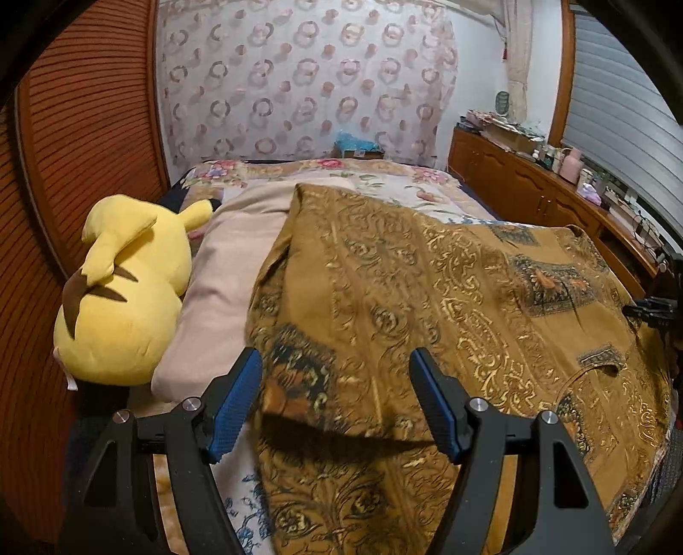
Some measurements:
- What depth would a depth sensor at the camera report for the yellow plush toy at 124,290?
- I'd say 12.2 inches.
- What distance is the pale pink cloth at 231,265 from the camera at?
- About 7.8 inches from the camera.
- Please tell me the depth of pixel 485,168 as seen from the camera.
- The camera is 62.9 inches from pixel 485,168.
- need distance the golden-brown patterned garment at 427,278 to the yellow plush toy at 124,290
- The distance is about 16.2 inches.
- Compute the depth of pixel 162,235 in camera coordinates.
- Depth: 16.7 inches.
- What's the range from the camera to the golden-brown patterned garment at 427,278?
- The depth is 8.6 inches.
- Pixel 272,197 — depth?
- Its depth is about 10.2 inches.
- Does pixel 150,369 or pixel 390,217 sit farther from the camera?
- Pixel 150,369 is further.
